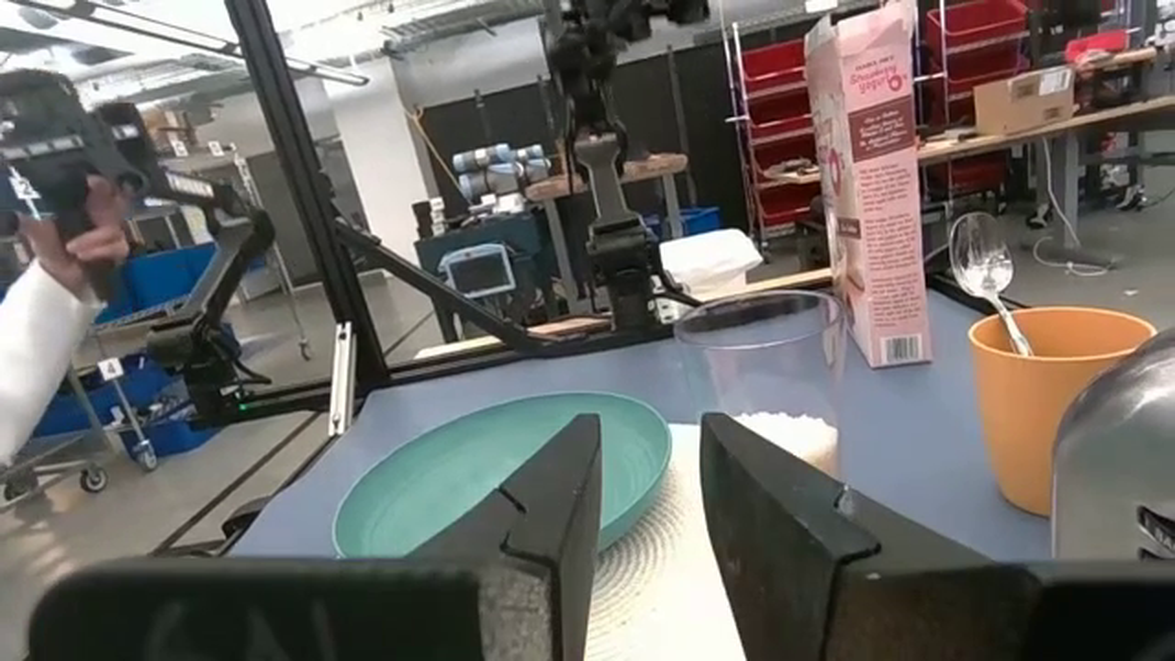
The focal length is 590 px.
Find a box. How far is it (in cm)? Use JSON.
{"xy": [1025, 101], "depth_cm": 267.9}
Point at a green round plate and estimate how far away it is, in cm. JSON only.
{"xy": [434, 478], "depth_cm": 48.7}
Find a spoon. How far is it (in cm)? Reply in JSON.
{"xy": [981, 256], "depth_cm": 34.1}
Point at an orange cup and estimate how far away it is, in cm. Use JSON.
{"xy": [1084, 338], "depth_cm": 32.1}
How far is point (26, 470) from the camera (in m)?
3.046
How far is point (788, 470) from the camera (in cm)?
7.8
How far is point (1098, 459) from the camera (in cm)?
14.9
